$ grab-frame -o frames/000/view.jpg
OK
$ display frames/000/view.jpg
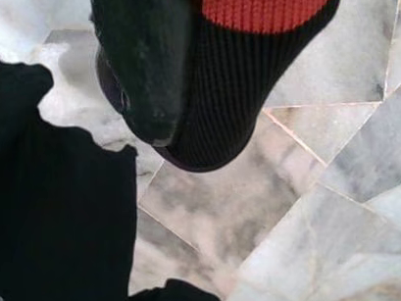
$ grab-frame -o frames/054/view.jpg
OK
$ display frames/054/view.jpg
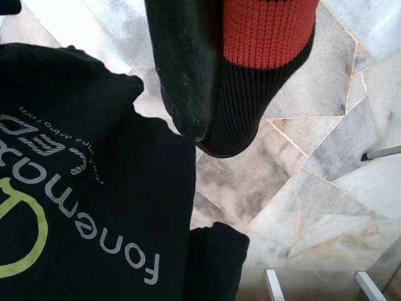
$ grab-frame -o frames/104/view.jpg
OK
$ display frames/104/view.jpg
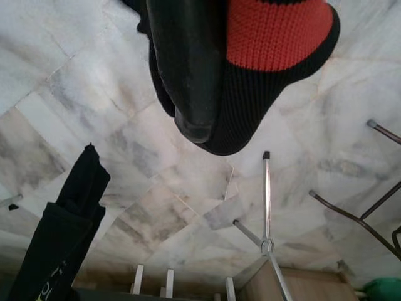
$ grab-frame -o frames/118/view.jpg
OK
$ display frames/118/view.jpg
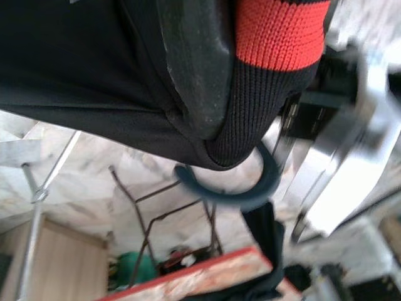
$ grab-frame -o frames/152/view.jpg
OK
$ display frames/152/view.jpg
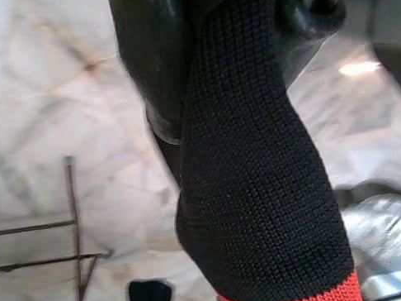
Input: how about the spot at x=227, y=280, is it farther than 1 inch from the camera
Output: Yes
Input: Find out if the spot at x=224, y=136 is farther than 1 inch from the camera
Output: Yes
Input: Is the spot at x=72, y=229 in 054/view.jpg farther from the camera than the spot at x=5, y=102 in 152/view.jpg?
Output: No
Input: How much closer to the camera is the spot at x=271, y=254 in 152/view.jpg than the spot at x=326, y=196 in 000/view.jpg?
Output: 32.2 inches
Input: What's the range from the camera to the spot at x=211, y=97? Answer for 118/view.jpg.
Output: About 2.5 inches
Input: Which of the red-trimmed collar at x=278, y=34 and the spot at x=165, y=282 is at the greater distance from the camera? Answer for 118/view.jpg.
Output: The spot at x=165, y=282
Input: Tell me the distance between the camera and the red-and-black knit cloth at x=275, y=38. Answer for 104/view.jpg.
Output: About 2.3 inches
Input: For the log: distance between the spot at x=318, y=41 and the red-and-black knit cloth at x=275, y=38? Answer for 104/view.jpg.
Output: About 0.4 inches
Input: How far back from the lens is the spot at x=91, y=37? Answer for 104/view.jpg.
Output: About 29.6 inches
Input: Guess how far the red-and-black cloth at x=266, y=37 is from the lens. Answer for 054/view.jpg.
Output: About 2.4 inches
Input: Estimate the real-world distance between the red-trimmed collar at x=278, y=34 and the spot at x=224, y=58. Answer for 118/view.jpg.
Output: About 0.5 inches
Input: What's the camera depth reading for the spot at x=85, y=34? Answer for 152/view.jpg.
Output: About 34.1 inches
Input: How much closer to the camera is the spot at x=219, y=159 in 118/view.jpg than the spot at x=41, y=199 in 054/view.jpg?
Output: 3.5 inches
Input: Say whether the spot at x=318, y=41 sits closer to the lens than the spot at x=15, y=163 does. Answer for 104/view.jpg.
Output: Yes
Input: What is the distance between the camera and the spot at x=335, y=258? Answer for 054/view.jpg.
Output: About 40.6 inches
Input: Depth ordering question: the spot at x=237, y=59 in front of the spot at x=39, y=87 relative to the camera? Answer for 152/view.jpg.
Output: Yes
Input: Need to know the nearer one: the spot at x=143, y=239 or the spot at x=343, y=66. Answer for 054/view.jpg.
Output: The spot at x=143, y=239
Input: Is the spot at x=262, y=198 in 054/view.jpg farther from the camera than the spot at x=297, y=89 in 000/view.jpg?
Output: Yes
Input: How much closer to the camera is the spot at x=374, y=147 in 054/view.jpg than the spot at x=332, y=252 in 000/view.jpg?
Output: 5.9 inches
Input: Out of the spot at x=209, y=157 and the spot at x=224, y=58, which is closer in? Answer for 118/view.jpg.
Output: The spot at x=224, y=58
